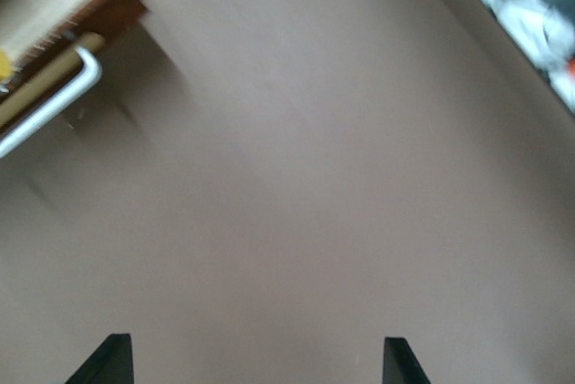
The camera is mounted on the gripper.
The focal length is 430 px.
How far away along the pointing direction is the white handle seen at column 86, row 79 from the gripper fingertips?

Roughly 30.9 centimetres

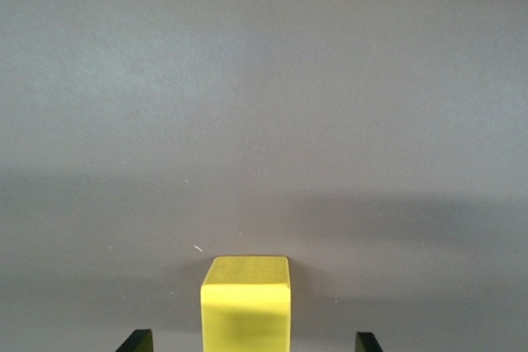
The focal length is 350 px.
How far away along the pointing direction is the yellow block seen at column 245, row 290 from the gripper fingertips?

Roughly 2.9 centimetres

